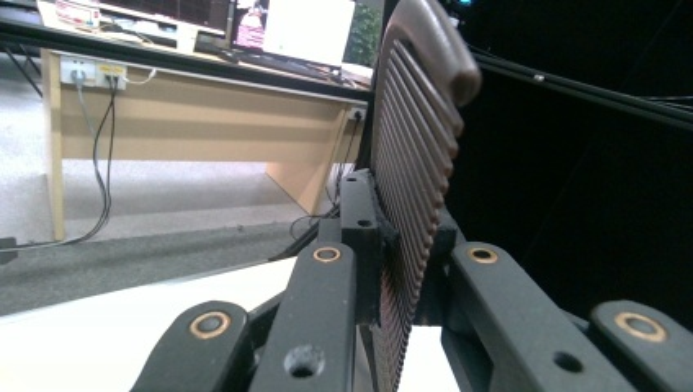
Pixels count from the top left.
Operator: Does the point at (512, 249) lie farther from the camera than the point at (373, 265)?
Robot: Yes
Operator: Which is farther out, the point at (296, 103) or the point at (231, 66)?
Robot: point at (296, 103)
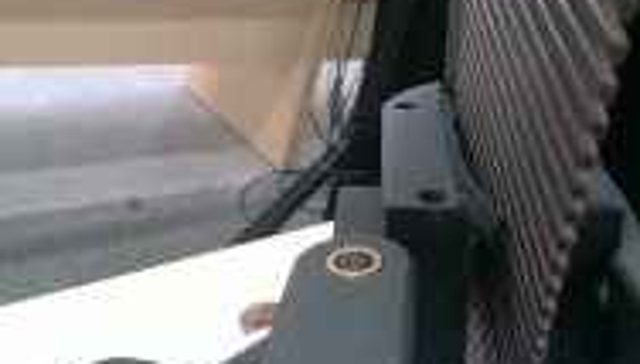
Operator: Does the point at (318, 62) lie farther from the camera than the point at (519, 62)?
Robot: Yes
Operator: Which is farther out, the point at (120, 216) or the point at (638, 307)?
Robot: point at (120, 216)
